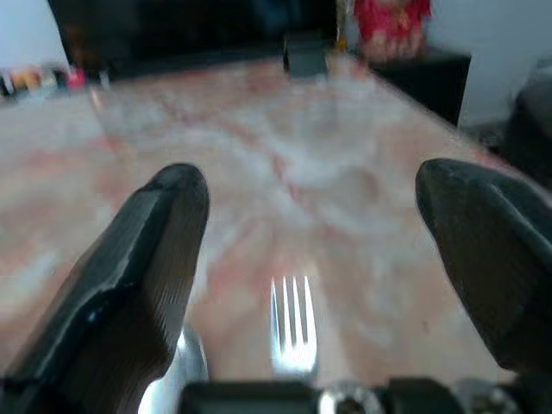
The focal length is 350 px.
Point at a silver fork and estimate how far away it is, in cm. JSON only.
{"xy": [294, 358], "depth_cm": 17.2}
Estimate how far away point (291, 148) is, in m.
0.420
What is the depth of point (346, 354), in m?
0.171
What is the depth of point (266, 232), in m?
0.277
